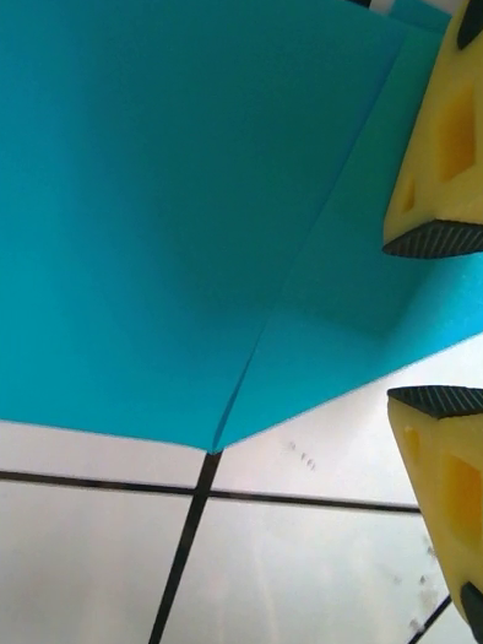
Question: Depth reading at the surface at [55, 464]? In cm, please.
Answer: roughly 11.6 cm

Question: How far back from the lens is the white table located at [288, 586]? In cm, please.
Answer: roughly 15.6 cm

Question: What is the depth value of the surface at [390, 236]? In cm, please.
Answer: roughly 8.5 cm

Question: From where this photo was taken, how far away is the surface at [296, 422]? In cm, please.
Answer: roughly 11.7 cm

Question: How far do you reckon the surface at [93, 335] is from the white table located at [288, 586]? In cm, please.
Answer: roughly 11.2 cm

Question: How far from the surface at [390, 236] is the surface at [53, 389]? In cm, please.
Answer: roughly 7.5 cm

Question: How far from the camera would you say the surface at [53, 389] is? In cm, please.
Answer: roughly 10.3 cm

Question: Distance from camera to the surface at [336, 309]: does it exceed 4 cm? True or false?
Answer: true

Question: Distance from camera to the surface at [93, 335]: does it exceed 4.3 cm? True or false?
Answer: true

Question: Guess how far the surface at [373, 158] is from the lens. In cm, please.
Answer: roughly 8.5 cm

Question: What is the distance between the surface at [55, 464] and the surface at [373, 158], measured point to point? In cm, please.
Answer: roughly 9.8 cm

